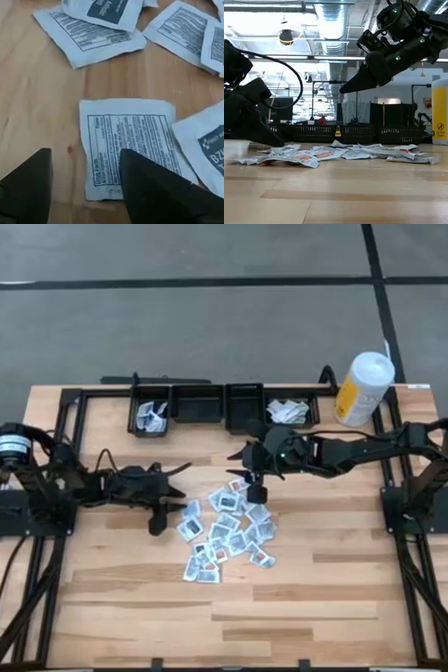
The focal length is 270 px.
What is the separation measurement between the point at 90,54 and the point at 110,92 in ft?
0.085

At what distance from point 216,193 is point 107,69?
0.256 feet

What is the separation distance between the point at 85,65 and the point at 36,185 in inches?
3.49

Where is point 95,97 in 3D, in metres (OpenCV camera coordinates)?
(-0.008, -0.007, 0.137)

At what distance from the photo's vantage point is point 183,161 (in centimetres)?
12.5

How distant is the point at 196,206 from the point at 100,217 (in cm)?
4.7

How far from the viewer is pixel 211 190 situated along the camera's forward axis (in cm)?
12.1

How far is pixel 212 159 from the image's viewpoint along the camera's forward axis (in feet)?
0.427

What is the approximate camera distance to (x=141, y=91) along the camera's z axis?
148 mm

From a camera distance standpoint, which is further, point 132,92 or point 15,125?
point 132,92

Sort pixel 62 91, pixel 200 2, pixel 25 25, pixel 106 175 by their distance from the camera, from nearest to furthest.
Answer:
pixel 106 175
pixel 62 91
pixel 25 25
pixel 200 2

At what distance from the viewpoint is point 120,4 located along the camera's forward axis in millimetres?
180

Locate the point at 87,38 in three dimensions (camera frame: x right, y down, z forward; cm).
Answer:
(-1.4, -4.2, 15.6)

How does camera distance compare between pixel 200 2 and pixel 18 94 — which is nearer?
pixel 18 94

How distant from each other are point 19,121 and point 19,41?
0.054 m

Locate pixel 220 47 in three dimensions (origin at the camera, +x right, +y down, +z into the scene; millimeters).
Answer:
(63, -38, 176)

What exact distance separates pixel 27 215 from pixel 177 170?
76mm

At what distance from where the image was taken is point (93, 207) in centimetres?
10.5

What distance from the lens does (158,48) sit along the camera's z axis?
0.173 metres

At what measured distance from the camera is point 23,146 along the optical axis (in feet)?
0.364

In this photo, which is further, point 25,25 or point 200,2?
point 200,2

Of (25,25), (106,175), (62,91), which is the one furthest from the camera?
(25,25)

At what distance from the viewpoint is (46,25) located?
0.158 metres
